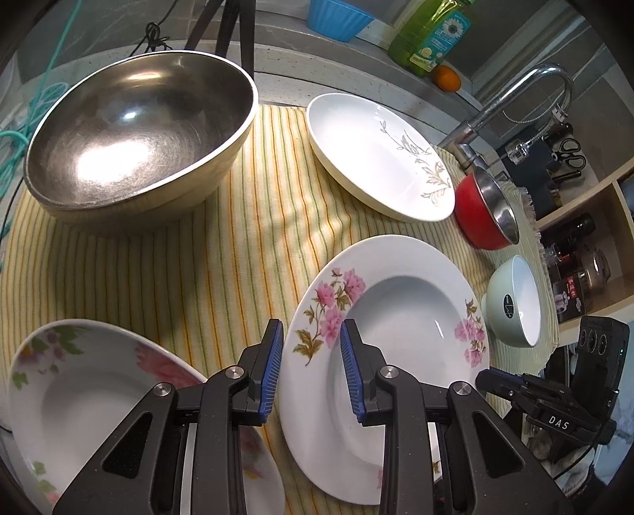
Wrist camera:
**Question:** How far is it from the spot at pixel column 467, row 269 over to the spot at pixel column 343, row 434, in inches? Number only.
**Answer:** 9.0

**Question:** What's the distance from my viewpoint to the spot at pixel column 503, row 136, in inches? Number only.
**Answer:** 19.3

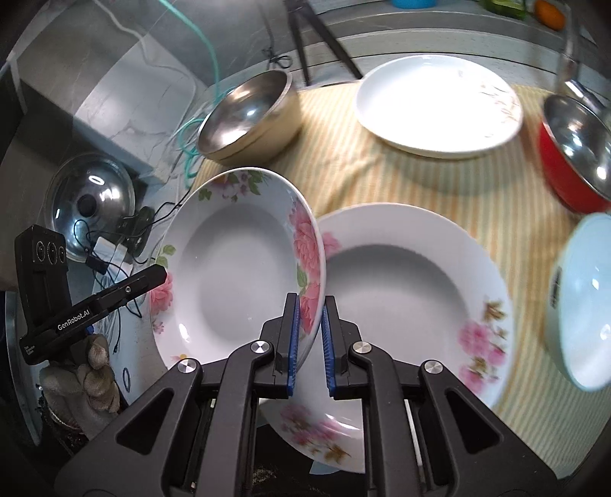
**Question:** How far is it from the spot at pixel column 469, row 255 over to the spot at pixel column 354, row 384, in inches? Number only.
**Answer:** 4.7

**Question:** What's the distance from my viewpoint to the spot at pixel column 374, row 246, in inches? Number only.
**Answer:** 6.5

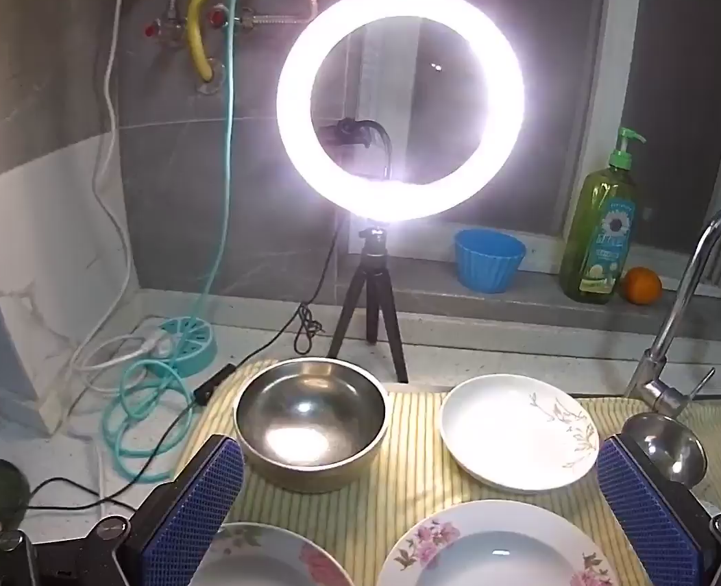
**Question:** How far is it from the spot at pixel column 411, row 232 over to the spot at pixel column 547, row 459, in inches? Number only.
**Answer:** 17.0

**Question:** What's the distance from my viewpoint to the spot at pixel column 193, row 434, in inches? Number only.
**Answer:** 16.5

